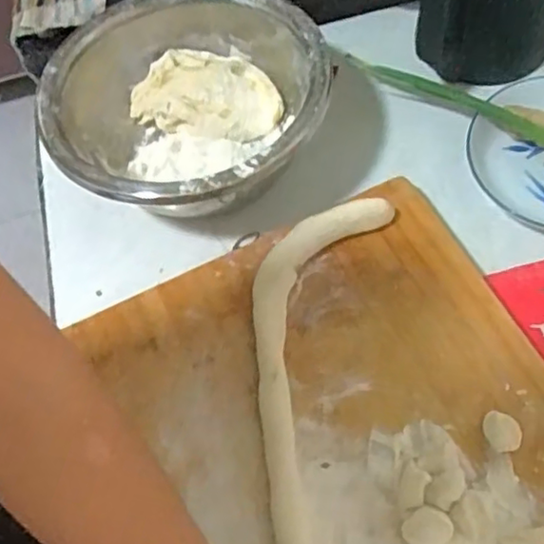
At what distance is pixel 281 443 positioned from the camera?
48.9cm

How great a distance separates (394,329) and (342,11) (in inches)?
17.87

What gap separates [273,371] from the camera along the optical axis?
0.529 meters

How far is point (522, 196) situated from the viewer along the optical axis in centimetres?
62.3

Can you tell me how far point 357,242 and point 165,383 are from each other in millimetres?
210

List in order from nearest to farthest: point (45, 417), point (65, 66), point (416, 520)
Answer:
point (45, 417)
point (416, 520)
point (65, 66)

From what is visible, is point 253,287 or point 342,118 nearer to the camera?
point 253,287

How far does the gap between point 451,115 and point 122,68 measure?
363mm

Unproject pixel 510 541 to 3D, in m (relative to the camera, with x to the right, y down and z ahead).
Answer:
(0.168, 0.190, 0.444)

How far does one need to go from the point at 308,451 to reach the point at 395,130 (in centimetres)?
36.7

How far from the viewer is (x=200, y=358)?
1.851 feet

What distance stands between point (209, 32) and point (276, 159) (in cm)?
24.8

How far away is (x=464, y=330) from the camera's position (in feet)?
1.750

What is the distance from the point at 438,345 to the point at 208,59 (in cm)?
40.8

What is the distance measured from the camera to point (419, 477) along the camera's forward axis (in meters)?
0.471

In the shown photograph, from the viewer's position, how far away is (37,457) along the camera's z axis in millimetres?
326

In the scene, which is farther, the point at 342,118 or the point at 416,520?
the point at 342,118

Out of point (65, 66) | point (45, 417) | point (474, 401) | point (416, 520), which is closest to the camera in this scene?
point (45, 417)

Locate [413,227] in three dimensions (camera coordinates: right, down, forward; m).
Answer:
(0.132, -0.041, 0.596)

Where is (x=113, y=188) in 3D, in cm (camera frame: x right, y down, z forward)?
(-13.6, -7.2, 57.3)

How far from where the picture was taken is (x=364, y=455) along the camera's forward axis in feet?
1.640

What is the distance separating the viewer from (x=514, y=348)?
0.522 m

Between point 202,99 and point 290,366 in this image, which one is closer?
point 290,366
